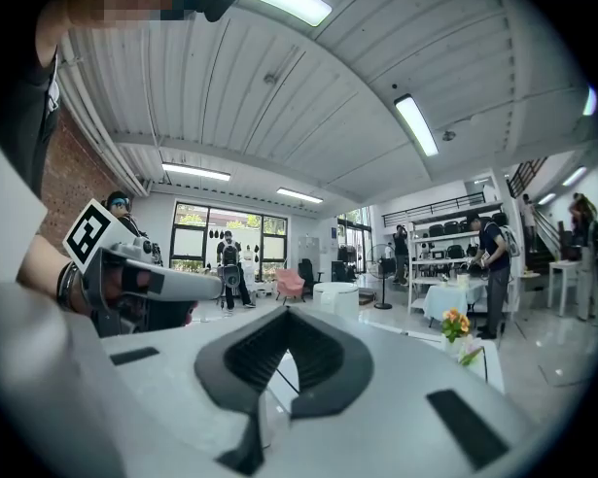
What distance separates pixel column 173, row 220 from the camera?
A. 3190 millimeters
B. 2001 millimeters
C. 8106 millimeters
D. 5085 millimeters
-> A. 3190 millimeters
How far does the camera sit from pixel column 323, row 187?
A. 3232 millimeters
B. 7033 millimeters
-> A. 3232 millimeters
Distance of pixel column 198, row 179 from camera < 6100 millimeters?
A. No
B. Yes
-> B. Yes
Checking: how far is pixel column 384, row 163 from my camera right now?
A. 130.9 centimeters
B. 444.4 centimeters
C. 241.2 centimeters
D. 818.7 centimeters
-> C. 241.2 centimeters
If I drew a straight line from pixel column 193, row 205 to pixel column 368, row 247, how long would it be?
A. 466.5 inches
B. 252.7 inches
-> B. 252.7 inches
